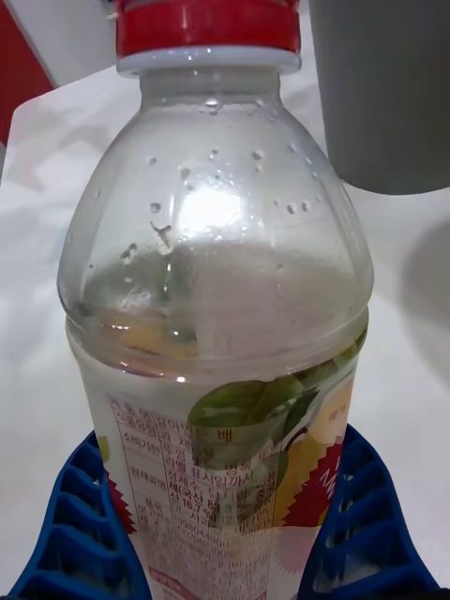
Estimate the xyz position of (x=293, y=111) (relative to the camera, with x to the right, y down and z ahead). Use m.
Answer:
(0.099, -0.261, 0.497)

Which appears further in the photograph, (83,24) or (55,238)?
(83,24)

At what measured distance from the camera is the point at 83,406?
0.985ft

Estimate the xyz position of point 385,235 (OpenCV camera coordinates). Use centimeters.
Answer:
(14.9, -6.1, 33.3)

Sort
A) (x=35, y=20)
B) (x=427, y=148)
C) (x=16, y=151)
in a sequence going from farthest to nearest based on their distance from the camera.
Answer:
1. (x=35, y=20)
2. (x=16, y=151)
3. (x=427, y=148)

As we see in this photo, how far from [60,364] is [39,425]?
0.06m

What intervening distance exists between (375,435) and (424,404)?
0.04m

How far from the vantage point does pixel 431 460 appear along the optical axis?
0.727ft

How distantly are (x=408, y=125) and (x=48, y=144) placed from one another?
557mm

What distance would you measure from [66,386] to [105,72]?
71.7cm

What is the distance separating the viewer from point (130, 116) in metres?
0.61

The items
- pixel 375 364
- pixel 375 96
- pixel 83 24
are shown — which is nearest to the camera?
pixel 375 364

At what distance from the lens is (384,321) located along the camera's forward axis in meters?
0.28

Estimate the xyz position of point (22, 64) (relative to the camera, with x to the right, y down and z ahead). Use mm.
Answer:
(-821, -985, 1501)

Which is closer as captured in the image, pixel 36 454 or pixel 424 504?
pixel 424 504

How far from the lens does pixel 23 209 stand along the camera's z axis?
50.5cm

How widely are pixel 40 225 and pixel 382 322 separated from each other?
0.42m

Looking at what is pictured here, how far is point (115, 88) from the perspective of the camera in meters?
0.70

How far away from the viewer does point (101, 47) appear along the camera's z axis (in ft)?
6.34

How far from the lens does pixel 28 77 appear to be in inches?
60.69

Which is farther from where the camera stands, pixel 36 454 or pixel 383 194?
pixel 383 194

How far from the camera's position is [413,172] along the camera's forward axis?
335 millimetres

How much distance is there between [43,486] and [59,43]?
2.00 metres
